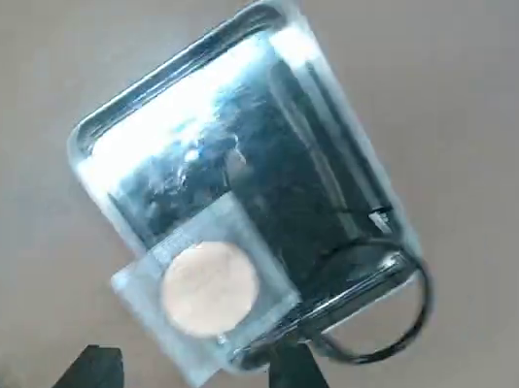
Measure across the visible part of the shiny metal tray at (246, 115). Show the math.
Real size ≈ 26.4 cm
Opposite edges: (167, 63), (339, 321)
Size in pixels = √((339 - 167)² + (321 - 63)²) = 310 px
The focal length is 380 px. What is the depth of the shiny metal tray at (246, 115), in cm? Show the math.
Depth = focal length × real size / size in pixels = 380 × 26.4 / 310 = 32.4 cm
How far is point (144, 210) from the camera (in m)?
0.33
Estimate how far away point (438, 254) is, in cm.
34.6
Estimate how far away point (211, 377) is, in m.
0.37
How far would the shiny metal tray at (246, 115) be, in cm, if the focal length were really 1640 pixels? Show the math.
Depth = focal length × real size / size in pixels = 1640 × 26.4 / 310 = 139.7 cm
